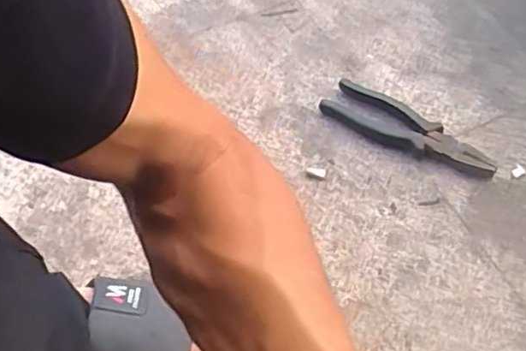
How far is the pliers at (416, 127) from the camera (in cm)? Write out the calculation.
Edge pixels: (321, 99), (493, 176)
Physical size parallel to the image plane ≈ 19.7 cm
Size in pixels = √((493 - 321)² + (176 - 99)²) = 188 px
Focal length ≈ 610 px
Distance = focal length × physical size / size in pixels = 610 × 19.7 / 188 = 63.9 cm
